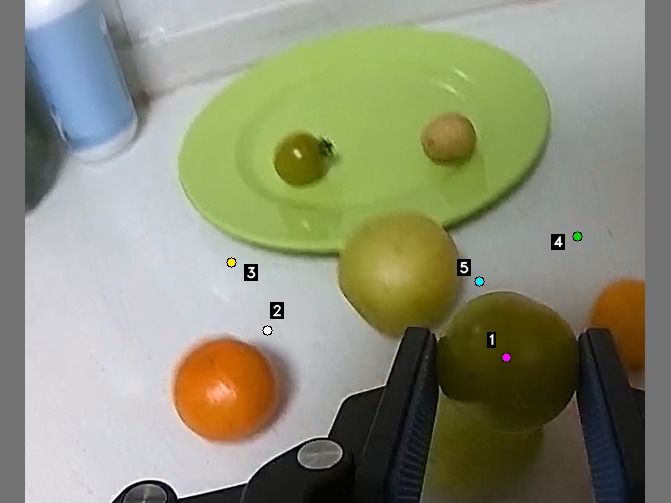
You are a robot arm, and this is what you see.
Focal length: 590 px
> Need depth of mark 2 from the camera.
~10.6 inches.
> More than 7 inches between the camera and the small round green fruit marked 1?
No.
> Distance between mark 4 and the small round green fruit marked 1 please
~7.2 inches.
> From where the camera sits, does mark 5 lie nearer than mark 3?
Yes.
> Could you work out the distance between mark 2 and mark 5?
~3.9 inches.
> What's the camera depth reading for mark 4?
~10.5 inches.
